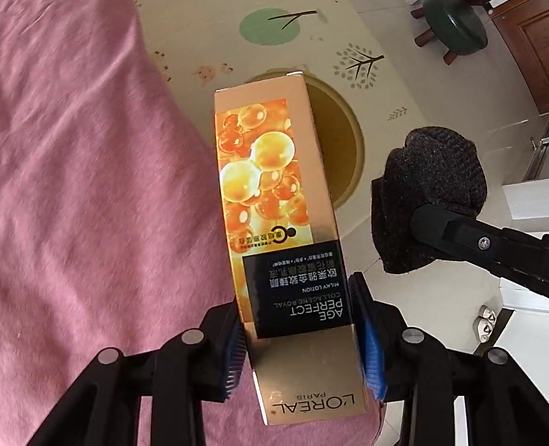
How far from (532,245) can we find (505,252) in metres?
0.016

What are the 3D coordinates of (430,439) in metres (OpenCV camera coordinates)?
(0.029, 0.043, 0.039)

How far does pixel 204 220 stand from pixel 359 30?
3.467ft

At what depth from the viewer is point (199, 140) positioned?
22.1 centimetres

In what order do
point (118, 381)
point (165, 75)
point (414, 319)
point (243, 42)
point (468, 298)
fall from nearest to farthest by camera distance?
point (118, 381) < point (165, 75) < point (243, 42) < point (414, 319) < point (468, 298)

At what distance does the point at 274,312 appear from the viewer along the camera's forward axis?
0.090 m

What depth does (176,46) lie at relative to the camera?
683 mm

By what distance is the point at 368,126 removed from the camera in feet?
2.852

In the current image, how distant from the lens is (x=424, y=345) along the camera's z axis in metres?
0.067

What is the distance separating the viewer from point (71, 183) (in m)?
0.168

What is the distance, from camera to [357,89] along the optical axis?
864 millimetres

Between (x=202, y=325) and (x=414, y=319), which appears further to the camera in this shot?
(x=414, y=319)

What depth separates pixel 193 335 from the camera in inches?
3.12

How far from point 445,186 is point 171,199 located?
0.167m

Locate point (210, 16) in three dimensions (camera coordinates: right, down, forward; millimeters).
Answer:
(-214, -623, 714)

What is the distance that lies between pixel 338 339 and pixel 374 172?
0.859 meters

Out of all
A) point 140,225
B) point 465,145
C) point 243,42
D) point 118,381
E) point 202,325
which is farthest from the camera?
point 243,42

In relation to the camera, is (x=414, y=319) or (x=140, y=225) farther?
(x=414, y=319)

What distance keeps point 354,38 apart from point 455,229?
3.411 ft

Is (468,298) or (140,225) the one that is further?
(468,298)

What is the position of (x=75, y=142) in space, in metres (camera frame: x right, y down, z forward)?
(-0.147, -0.055, 0.170)

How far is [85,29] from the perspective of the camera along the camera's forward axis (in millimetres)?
172

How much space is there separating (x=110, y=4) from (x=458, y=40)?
1.240 m
